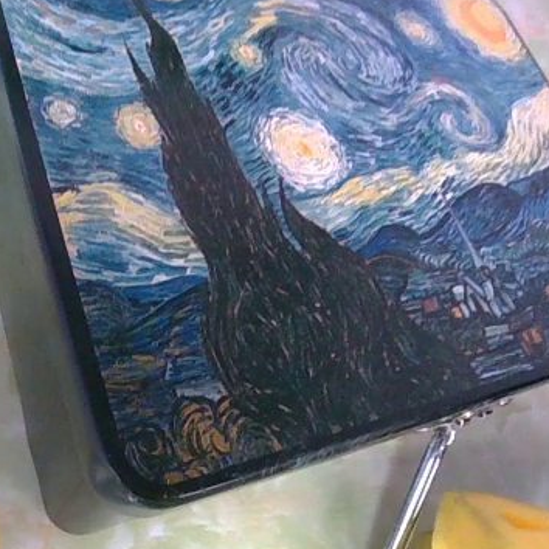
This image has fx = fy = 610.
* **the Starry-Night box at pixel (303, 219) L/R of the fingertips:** right
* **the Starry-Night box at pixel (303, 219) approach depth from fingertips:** 10 centimeters
